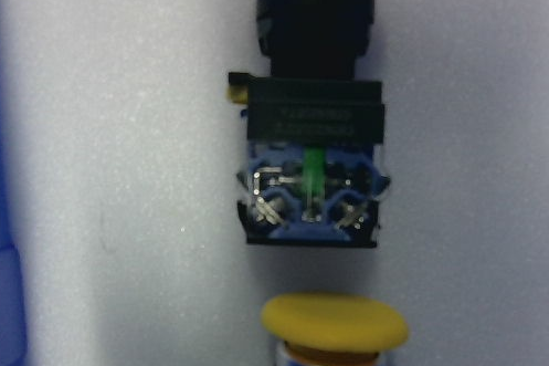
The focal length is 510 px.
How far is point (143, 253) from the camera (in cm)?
15.4
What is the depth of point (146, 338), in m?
0.157
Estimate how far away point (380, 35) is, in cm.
14.8
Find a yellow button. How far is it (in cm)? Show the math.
Position in the image: (324, 322)
Edges: (261, 317), (407, 327)
Span in pixels = √((407 − 261)² + (327 − 317)²) = 146 px
True span ≈ 3.8 cm
Depth = focal length × true span ÷ span in pixels = 510 × 3.8 ÷ 146 = 13.3 cm
